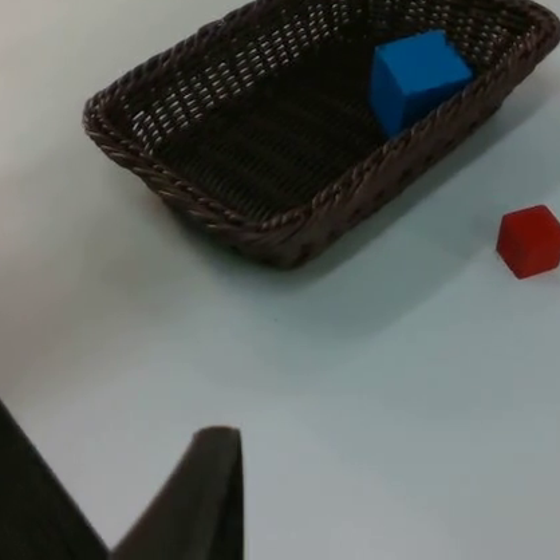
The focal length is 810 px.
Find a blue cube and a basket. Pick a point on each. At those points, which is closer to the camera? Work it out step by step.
Blue cube: at (418, 70), depth: about 53.5 cm
Basket: at (245, 125), depth: about 59.7 cm
Depths: 53.5 < 59.7
Closer: blue cube
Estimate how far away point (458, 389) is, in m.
0.45
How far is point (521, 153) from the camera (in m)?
0.58
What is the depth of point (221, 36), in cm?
57.7
